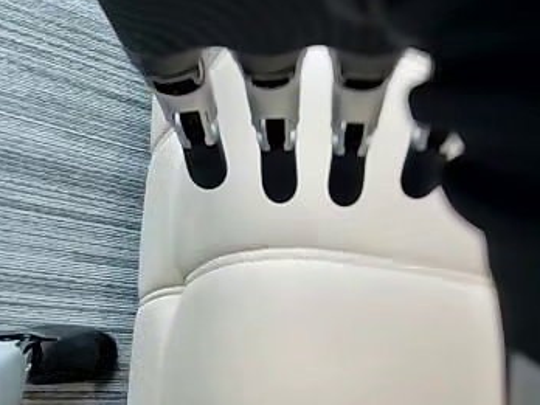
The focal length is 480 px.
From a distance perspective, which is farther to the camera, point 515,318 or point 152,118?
point 152,118

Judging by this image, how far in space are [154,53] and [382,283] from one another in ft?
0.814

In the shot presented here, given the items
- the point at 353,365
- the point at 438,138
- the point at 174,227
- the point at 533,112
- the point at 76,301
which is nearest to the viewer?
the point at 533,112

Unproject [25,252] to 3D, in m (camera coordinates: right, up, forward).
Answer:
(-0.274, -0.061, 0.613)

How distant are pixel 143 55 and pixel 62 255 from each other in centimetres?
56.7

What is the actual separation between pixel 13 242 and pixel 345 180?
1.749 ft

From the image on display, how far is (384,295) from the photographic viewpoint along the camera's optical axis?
12.43 inches

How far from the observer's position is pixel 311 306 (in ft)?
1.040

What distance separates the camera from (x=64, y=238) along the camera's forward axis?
2.072 feet

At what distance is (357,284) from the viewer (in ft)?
1.040

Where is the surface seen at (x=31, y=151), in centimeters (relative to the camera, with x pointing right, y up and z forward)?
(-27.4, 5.5, 64.9)

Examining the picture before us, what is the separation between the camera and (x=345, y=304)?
313 millimetres

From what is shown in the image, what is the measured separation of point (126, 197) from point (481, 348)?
0.488 m

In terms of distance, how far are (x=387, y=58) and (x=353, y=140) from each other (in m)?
0.067

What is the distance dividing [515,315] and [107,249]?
628 millimetres

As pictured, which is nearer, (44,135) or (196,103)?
(196,103)

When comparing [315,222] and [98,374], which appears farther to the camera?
[98,374]

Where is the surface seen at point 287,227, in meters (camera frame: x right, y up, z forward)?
(0.013, -0.018, 0.348)

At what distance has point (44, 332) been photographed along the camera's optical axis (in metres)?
0.575

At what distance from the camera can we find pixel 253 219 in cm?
36.5

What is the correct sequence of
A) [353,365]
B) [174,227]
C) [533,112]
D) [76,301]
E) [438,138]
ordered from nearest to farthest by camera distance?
[533,112], [438,138], [353,365], [174,227], [76,301]

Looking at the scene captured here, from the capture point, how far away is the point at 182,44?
0.097 metres

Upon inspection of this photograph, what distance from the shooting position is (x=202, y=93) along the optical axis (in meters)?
0.153
